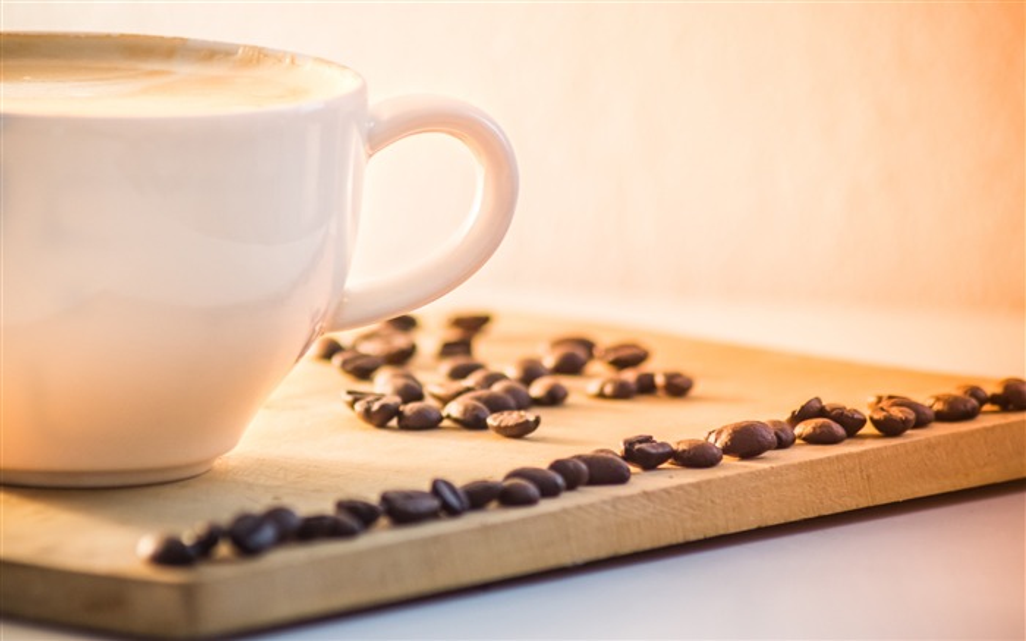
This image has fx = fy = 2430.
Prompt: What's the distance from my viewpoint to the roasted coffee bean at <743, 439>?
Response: 16.2in

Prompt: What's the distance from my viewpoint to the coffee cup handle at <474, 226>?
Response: 16.4in

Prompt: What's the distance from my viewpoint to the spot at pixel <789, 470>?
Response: 16.0in

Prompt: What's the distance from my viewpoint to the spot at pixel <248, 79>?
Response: 16.0in

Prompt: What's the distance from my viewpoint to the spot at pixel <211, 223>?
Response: 14.5in

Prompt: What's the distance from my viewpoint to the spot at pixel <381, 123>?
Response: 15.7in

